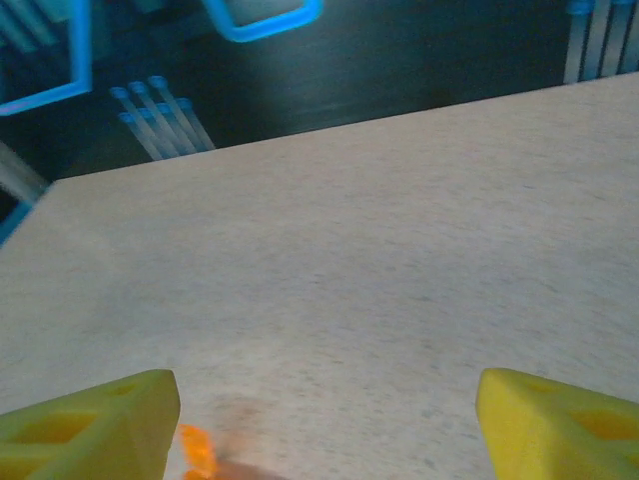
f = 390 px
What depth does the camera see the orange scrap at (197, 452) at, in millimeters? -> 281 millimeters.
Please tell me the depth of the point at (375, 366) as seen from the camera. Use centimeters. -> 31.8 centimeters.
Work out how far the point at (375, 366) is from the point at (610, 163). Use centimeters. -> 29.3 centimeters.
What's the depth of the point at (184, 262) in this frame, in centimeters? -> 47.9 centimeters.
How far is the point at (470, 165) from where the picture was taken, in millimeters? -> 423 millimeters.
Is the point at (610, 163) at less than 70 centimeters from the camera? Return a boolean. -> True
